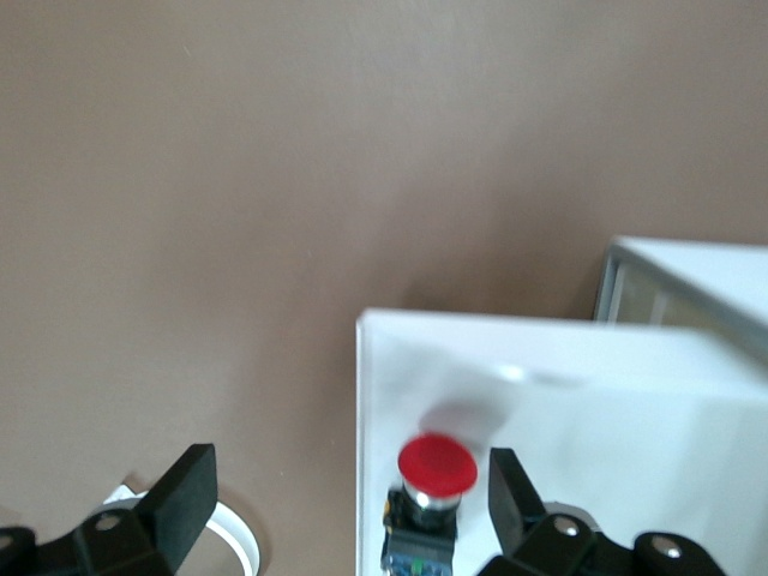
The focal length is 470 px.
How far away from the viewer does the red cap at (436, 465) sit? About 22 centimetres.
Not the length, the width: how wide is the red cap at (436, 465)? About 3 centimetres.
